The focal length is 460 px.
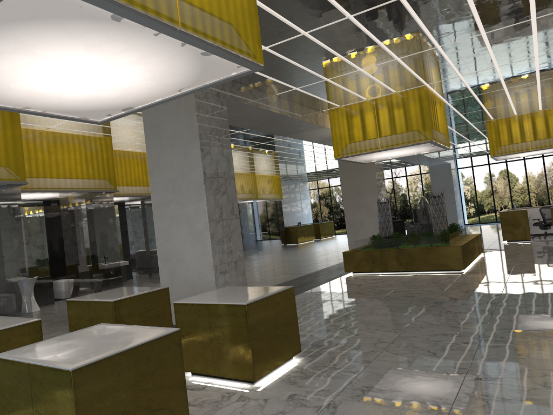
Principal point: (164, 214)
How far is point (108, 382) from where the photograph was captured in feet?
14.0

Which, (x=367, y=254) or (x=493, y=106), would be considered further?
(x=493, y=106)

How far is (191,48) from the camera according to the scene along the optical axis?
4926 mm

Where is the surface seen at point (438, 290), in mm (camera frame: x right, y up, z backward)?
(6987, -1949, -11754)

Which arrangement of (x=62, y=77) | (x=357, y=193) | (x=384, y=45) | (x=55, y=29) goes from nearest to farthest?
(x=55, y=29), (x=62, y=77), (x=384, y=45), (x=357, y=193)

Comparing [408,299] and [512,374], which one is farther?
[408,299]

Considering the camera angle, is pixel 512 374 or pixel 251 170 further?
pixel 251 170

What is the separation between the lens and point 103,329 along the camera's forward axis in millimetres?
5480

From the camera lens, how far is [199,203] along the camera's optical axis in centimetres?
1044

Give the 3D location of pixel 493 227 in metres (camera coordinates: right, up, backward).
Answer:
(24.32, -0.94, -34.04)

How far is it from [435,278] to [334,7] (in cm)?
932

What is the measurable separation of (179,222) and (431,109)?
32.1 ft

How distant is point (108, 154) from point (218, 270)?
7.93m

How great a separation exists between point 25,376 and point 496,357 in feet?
20.7

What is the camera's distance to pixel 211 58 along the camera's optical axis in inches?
208

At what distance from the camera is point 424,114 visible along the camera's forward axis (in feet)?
47.3

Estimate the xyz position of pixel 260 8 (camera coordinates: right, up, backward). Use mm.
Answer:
(1678, 3562, -7988)

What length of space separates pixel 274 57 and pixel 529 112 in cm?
1767

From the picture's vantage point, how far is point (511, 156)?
920 inches

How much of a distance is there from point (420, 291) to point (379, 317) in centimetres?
322

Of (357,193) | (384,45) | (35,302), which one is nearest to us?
(384,45)

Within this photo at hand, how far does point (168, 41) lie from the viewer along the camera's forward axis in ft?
15.4

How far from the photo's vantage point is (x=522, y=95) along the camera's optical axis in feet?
57.0
